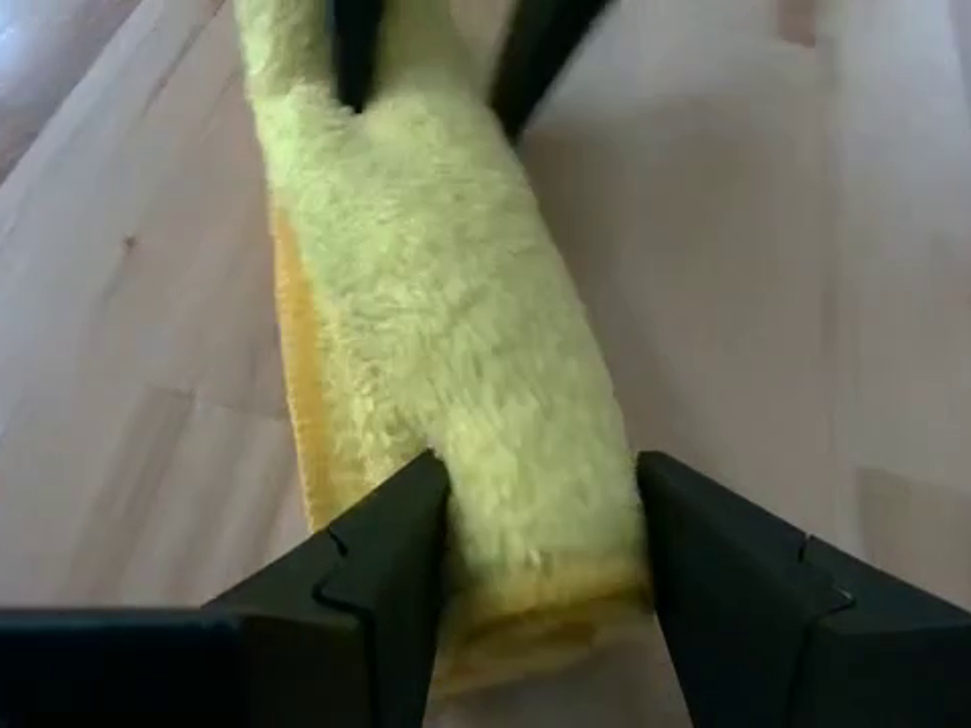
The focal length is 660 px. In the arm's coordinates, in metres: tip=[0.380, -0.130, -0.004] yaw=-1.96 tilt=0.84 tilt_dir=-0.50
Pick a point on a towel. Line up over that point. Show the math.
Towel: at (439, 346)
Where the gripper would land: (557, 484)
Gap right in the image ≈ -0.022 m
Gap up in the image ≈ 0.018 m
Image right, in the arm's axes = (cos(yaw), sin(yaw)) = (cos(-1.96), sin(-1.96)) = (-0.379, -0.925)
Image up, in the arm's axes = (-sin(yaw), cos(yaw)) = (0.925, -0.379)
Move = gap right × image right + gap up × image up = -0.022 × (-0.379, -0.925) + 0.018 × (0.925, -0.379) = (0.025, 0.014) m
New position = tip + move = (0.380, -0.130) + (0.025, 0.014) = (0.405, -0.116) m
Distance to move = √(0.025² + 0.014²) = 0.029 m
Lined up before moving (within 0.02 m)? 0.029 ≥ 0.02, so no
